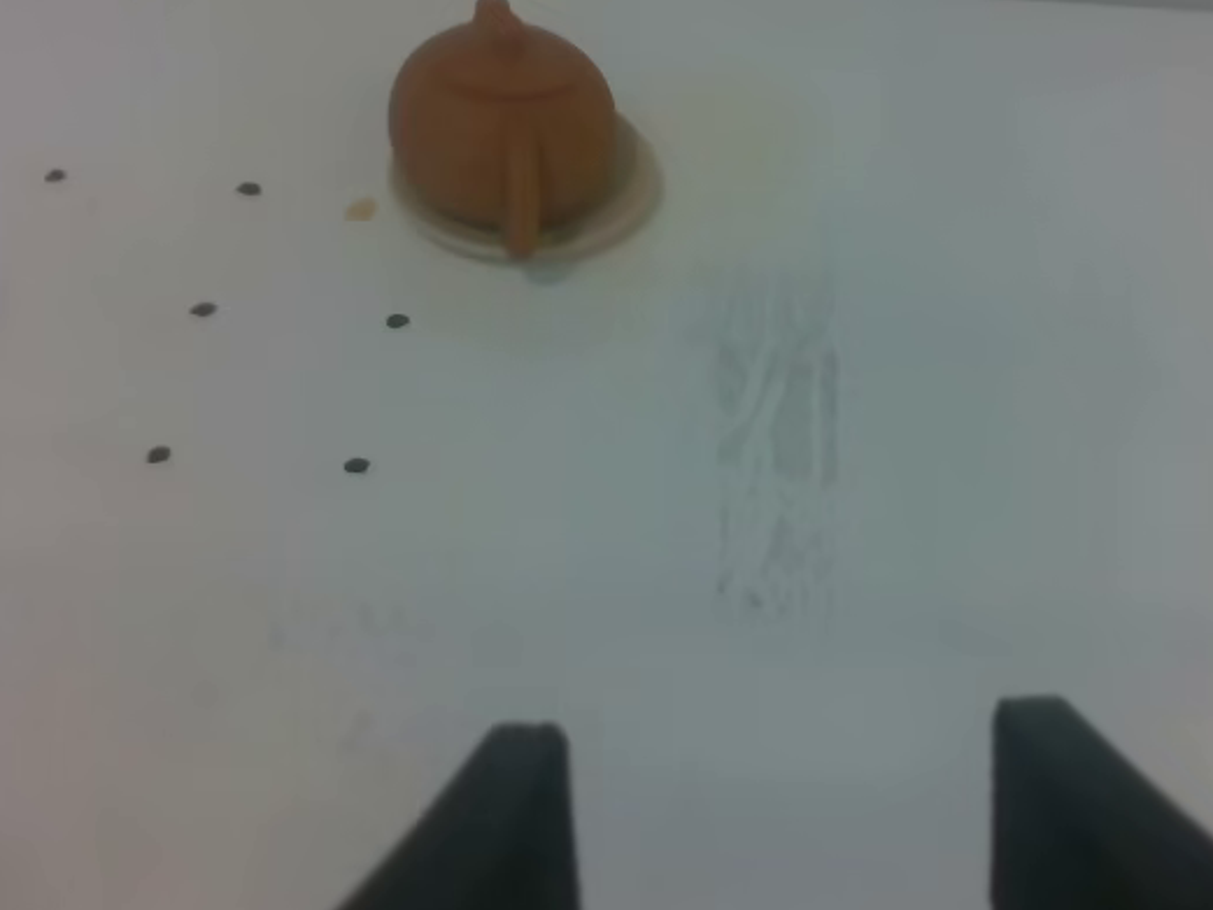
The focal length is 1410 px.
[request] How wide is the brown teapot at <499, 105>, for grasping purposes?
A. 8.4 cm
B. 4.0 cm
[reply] A
